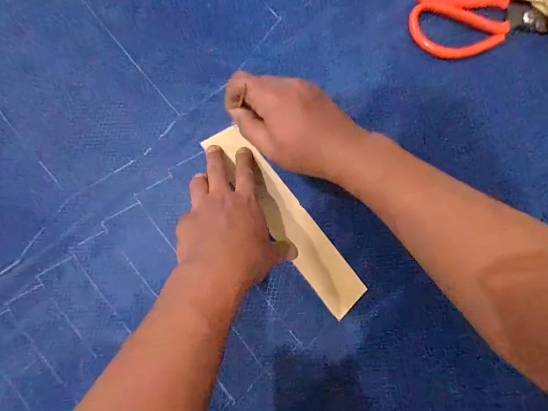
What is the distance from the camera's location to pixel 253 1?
36.5 cm

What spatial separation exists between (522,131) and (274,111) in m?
0.30

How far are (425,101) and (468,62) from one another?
5.8 centimetres

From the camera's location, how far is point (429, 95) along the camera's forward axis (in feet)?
1.19

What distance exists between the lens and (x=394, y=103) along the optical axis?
0.37 metres

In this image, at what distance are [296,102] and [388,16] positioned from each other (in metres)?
0.20

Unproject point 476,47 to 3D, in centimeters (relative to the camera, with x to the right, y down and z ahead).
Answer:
(21.9, -17.1, 34.4)

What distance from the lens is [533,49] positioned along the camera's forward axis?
1.126 ft

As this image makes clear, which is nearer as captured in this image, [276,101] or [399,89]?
[276,101]

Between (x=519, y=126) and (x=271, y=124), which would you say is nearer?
(x=271, y=124)

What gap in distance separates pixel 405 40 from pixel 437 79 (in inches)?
2.26

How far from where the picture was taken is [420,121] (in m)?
0.37

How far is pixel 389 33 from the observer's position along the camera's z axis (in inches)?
14.25

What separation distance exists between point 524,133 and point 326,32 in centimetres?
25.2

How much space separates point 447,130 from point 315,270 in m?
0.22

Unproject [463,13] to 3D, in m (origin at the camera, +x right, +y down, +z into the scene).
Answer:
(0.206, -0.209, 0.346)

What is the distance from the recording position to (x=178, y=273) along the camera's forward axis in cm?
22.4

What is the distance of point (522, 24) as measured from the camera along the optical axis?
0.34 metres

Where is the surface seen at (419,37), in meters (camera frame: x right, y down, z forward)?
(0.160, -0.184, 0.348)

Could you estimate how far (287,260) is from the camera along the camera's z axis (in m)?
0.35
